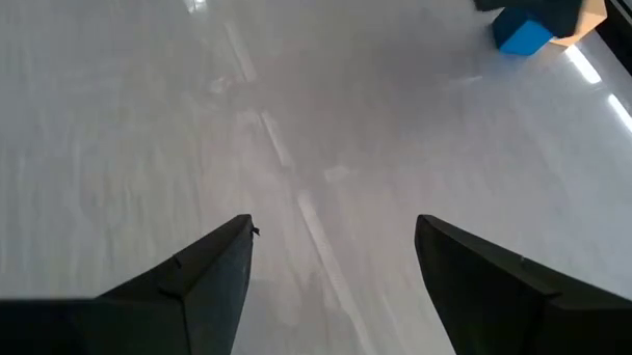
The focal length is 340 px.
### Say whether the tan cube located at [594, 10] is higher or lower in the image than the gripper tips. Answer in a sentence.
The tan cube located at [594, 10] is higher in the image.

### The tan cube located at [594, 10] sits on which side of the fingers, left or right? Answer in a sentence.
Compared with the jaws, the tan cube located at [594, 10] is off to the right.

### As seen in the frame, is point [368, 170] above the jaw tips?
Yes.

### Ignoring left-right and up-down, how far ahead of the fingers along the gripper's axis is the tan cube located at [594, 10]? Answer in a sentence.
The forward distance from the fingertips along the gripper's axis to the tan cube located at [594, 10] is 18.1 cm.

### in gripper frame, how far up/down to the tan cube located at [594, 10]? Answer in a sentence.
The gripper's vertical error to the tan cube located at [594, 10], expressed in its own frame, is 8.5 cm up.

